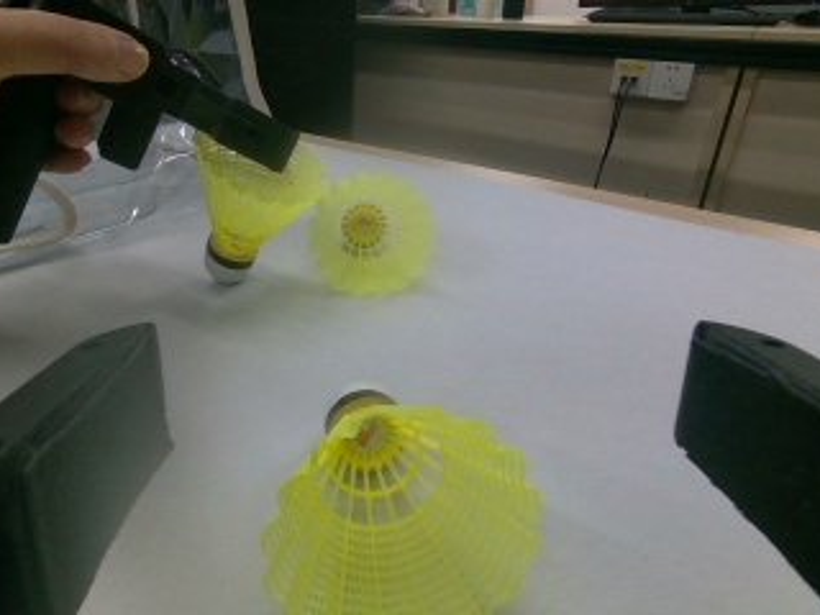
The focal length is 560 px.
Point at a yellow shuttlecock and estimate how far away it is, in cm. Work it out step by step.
Location: (372, 229)
Edges: (311, 234), (431, 234)
Size in pixels = 431 - 311 = 120 px
True size: about 6.3 cm
Depth = focal length * true size / size in pixels = 560 * 6.3 / 120 = 29.4 cm
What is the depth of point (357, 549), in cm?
15.6
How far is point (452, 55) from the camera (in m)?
1.515
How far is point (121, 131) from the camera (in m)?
0.249
